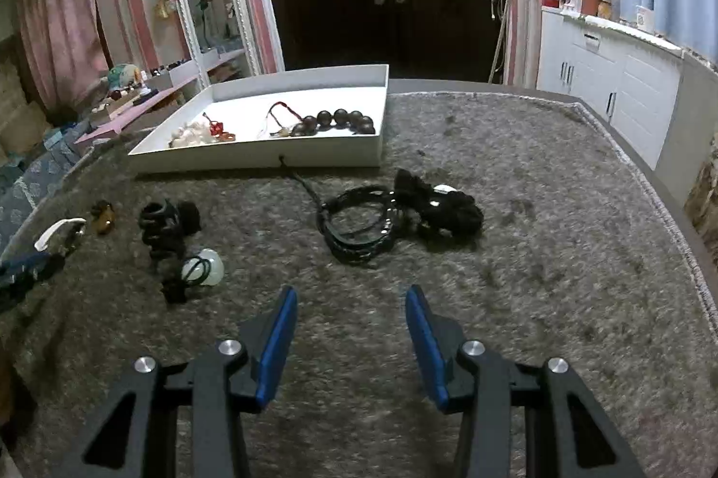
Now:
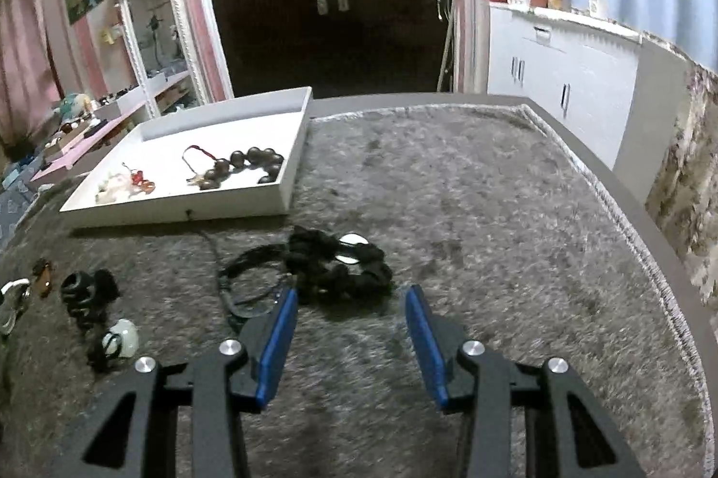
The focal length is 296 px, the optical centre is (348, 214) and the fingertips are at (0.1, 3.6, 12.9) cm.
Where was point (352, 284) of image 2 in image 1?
[452, 220]
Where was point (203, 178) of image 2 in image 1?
[291, 131]
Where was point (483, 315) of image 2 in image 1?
[555, 259]
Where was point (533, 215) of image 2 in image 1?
[588, 191]
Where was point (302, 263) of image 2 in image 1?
[410, 199]
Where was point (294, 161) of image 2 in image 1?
[383, 124]
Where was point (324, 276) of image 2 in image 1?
[429, 211]
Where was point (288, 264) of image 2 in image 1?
[396, 199]
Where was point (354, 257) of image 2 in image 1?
[450, 201]
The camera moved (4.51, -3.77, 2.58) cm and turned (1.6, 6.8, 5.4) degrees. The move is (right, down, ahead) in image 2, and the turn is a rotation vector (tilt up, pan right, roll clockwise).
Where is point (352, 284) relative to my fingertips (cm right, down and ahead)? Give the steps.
In image 1: (452, 220)
Lens distortion: small
Corrected for the turn = (452, 220) rotated by (-1.6, -6.8, -5.4) degrees = (415, 220)
Shift in y = 220 - 284 = -64 px
Pixels from centre = 220 - 214 = 6 px
Depth = (focal length * move down - pixels from centre * move ahead) / shift = (296 * (-3.77) - 6 * 2.58) / (-64) = (-1115.92 - 15.48) / (-64) = -1131.4 / (-64) = 17.7 cm
Right of the camera = (x - centre x) * depth / focal length = (352 - 348) * 17.7 / 296 = 0.2 cm
Down from the camera = (y - centre y) * depth / focal length = (284 - 214) * 17.7 / 296 = 4.2 cm
Offset = (right, down, depth) - fingertips = (0.2, 4.2, 17.7) - (0.1, 3.6, 12.9) = (0.1, 0.6, 4.8) cm
Would the fingertips close on that exact spot? no
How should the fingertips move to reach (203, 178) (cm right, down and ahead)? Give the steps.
In image 1: (291, 131)
Lens distortion: too large to triangulate
Depth by eye ≈ 28.7 cm
Right of the camera ≈ -15.5 cm
Down from the camera ≈ -3.9 cm
Offset = (right, down, depth) - fingertips = (-15.5, -3.9, 28.7) - (0.1, 3.6, 12.9) = (-15.6, -7.5, 15.8) cm
Would the fingertips close on that exact spot? no
